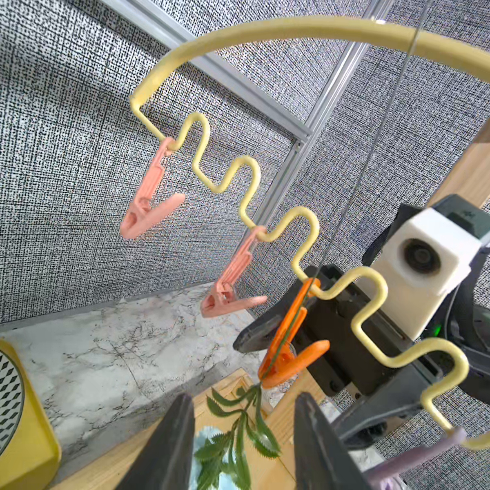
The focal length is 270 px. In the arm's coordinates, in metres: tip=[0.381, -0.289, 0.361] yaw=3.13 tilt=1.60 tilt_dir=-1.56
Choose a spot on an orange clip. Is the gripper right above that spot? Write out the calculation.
Orange clip: pixel (284, 352)
Going straight down, the gripper lands: below the picture
Error right in the picture ≈ 0.042 m
Error up in the picture ≈ 0.063 m
Picture right, in the arm's axes = (cos(yaw), sin(yaw)) = (cos(3.13), sin(3.13)) = (-1.000, 0.012)
Picture up, in the arm's axes = (-sin(yaw), cos(yaw)) = (-0.012, -1.000)
Move = error right * picture right + error up * picture up = 0.042 * (-1.000, 0.012) + 0.063 * (-0.012, -1.000) = (-0.043, -0.062) m
New position = tip + move = (0.381, -0.289) + (-0.043, -0.062) = (0.338, -0.351) m
Distance to move = sqrt((-0.043)^2 + (-0.062)^2) = 0.075 m
Lined up (within 0.02 m)? 0.075 >= 0.02, so no
